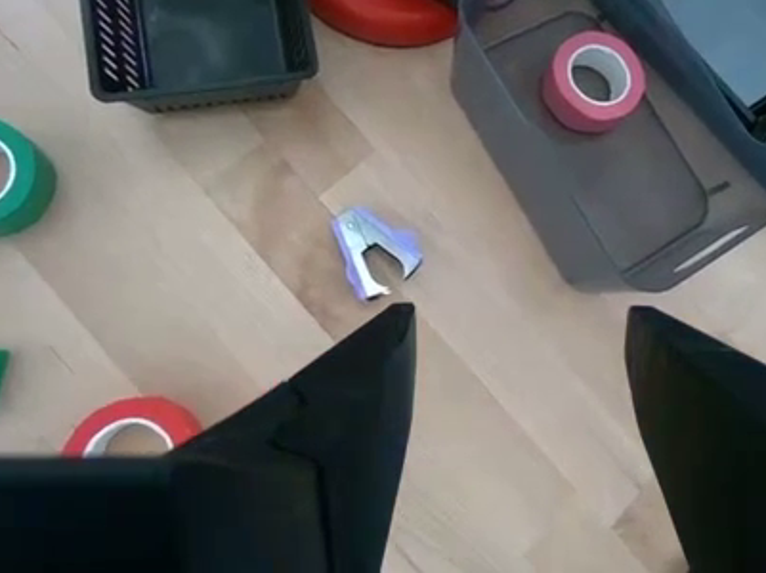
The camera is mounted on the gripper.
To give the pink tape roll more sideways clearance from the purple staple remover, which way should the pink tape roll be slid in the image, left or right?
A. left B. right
B.
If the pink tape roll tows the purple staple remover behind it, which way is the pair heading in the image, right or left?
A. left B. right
B.
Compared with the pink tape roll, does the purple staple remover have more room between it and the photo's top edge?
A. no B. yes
B.
